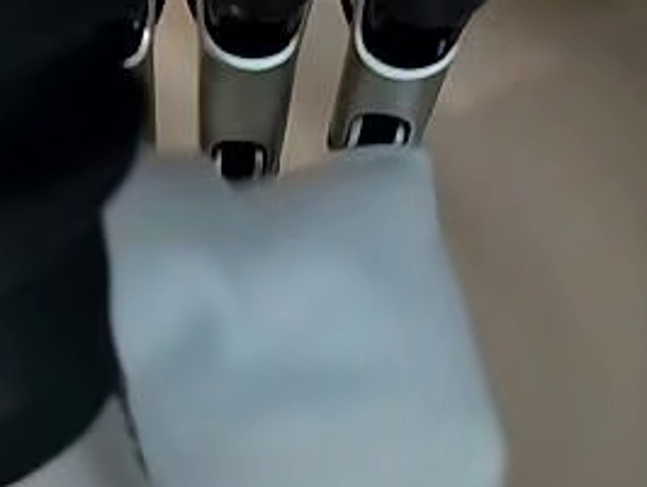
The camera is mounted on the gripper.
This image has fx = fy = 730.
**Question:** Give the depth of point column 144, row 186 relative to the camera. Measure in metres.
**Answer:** 0.149 metres

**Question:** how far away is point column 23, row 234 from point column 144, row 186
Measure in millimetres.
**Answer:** 85 millimetres

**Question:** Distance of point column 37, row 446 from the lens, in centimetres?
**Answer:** 8.4 centimetres

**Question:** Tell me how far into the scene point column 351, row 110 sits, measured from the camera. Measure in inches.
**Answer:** 6.2 inches

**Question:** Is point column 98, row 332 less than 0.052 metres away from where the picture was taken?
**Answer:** No

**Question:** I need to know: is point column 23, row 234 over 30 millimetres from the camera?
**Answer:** Yes

